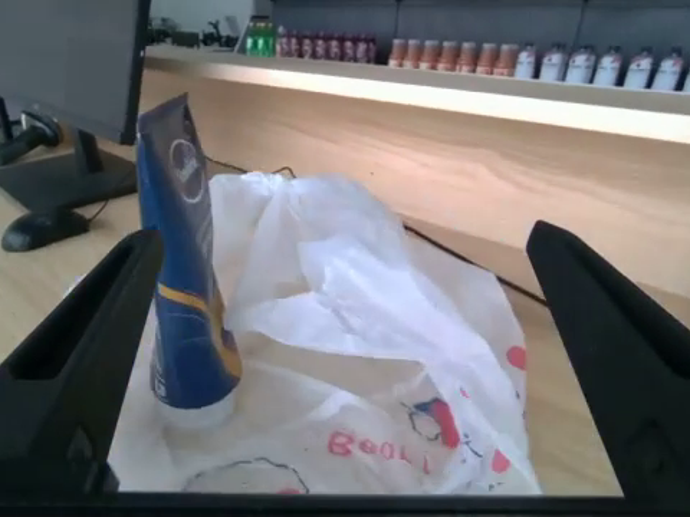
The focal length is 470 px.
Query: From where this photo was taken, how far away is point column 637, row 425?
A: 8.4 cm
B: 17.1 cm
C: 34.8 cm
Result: A: 8.4 cm
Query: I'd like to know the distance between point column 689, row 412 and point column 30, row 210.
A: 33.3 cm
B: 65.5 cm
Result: B: 65.5 cm
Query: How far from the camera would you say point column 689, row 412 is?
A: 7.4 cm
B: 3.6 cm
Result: A: 7.4 cm
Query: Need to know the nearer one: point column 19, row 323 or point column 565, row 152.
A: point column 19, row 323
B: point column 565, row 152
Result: A: point column 19, row 323
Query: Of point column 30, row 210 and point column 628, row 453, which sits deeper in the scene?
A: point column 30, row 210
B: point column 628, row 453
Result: A: point column 30, row 210
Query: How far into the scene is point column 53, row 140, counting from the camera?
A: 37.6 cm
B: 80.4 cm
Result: B: 80.4 cm
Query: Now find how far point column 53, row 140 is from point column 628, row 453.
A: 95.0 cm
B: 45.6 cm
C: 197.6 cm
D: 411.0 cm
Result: A: 95.0 cm
